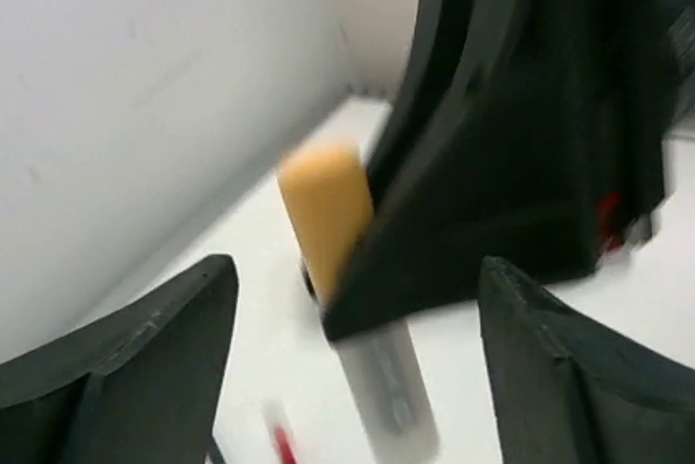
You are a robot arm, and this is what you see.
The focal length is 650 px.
| the marker at x=327, y=217 lateral offset from jaws | Left 9 mm. |
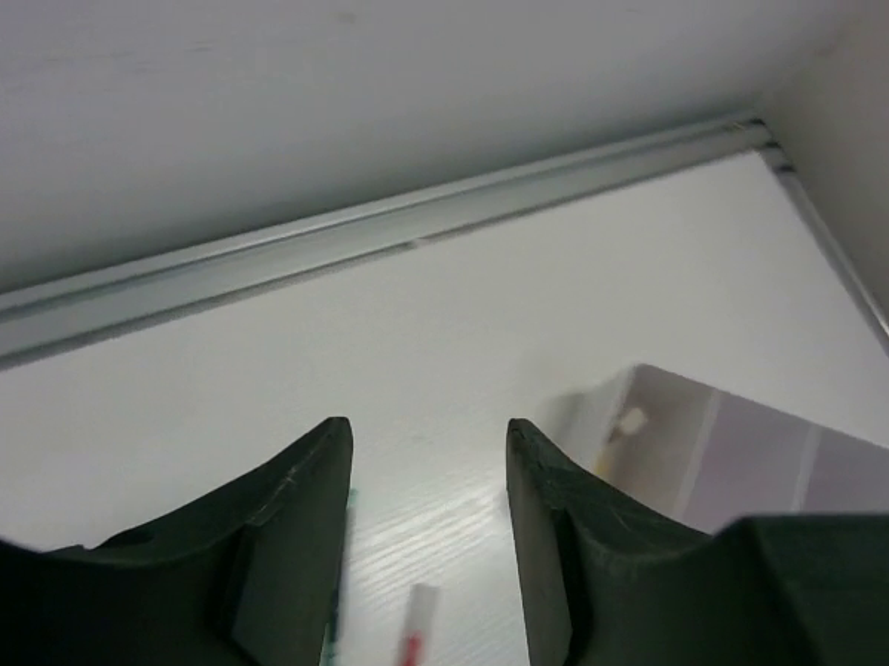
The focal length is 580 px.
| the metal rail at x=343, y=245 lateral offset from jaws | Left 71 mm. |
